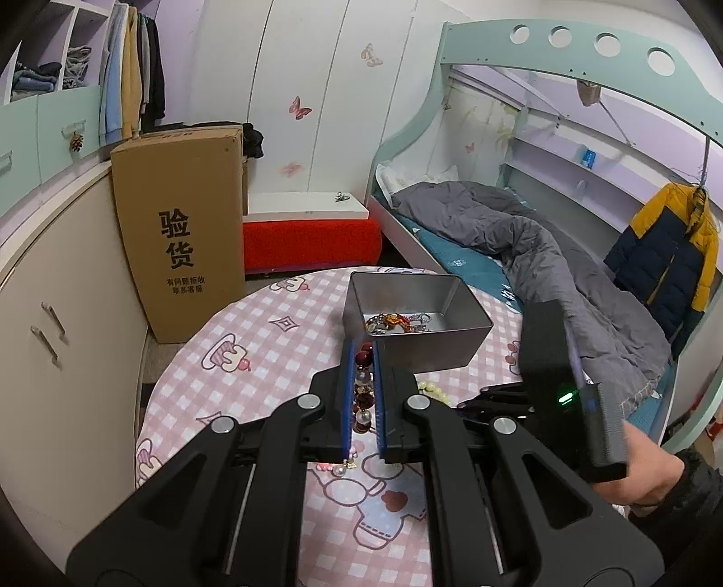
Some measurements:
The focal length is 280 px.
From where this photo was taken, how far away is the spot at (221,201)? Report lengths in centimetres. 76.6 centimetres
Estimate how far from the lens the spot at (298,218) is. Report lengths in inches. 52.3 inches
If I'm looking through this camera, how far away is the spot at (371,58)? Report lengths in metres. 1.192 metres
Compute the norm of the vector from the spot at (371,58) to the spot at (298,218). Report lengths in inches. 39.3 inches
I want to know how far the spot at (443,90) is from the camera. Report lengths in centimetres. 142.2 centimetres
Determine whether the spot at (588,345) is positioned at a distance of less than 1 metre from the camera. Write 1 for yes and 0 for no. 1
